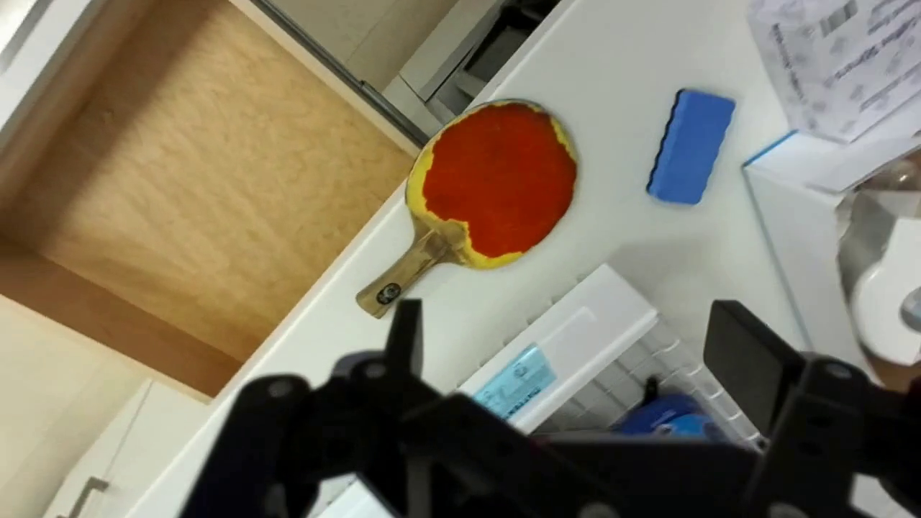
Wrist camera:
1. Determine the physical width of the blue eraser located at x=701, y=110. Use millimetres.
59 mm
2. Along whichever side is longest, how long is the blue eraser located at x=701, y=110? Use millimetres.
110 mm
3. distance from camera to the blue eraser located at x=701, y=110? Use millimetres.
517 mm
4. Give me the range from the camera to the wooden drawer located at x=199, y=167. Use millimetres.
597 mm
